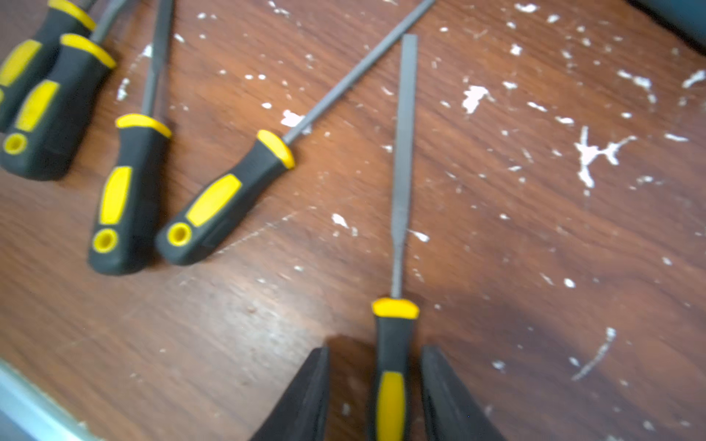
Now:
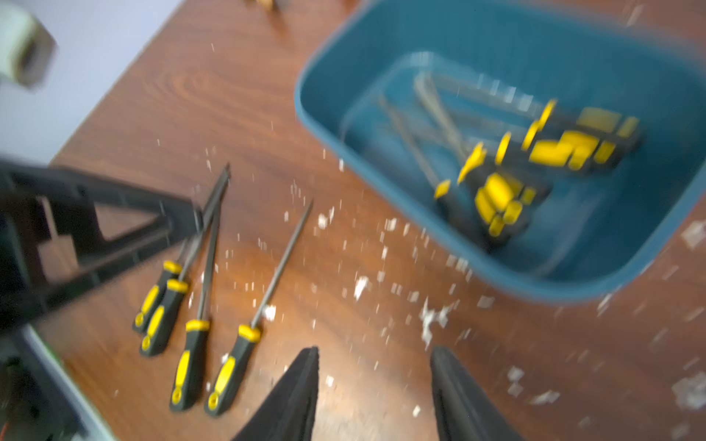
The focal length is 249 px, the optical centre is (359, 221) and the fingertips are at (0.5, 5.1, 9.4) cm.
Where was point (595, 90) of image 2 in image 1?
out of view
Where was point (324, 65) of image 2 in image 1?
out of view
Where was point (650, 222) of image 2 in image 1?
out of view
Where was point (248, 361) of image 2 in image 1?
[260, 197]
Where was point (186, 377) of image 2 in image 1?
[126, 210]
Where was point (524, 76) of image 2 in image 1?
out of view
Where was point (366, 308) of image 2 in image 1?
[486, 127]
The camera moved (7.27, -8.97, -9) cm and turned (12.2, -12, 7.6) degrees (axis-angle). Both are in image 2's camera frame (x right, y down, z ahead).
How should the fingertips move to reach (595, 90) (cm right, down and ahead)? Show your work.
Match in image 1: out of view, so can't triangulate
Estimated depth ~ 18.4 cm
Right of the camera ~ 17.5 cm
Down from the camera ~ -9.1 cm
From the fingertips = (right, down, depth) - fingertips = (17.5, -9.1, 18.4) - (0.5, 5.1, 9.4) = (17.0, -14.2, 9.0) cm
Between the fingers? no
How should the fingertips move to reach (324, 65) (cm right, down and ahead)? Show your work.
Match in image 1: out of view, so can't triangulate
Estimated depth ~ 22.6 cm
Right of the camera ~ -3.2 cm
Down from the camera ~ -13.2 cm
From the fingertips = (right, down, depth) - fingertips = (-3.2, -13.2, 22.6) - (0.5, 5.1, 9.4) = (-3.7, -18.3, 13.2) cm
Between the fingers? no
